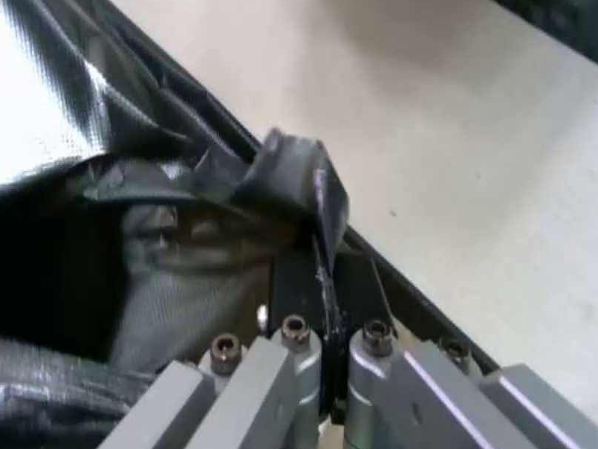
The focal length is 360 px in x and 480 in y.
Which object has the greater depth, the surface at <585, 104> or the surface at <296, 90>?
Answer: The surface at <296, 90>
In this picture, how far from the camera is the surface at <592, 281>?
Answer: 39.0 cm
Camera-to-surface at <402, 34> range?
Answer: 37.3 cm
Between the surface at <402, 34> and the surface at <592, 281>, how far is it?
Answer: 28.5 cm
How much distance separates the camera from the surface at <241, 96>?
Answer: 52.5 cm
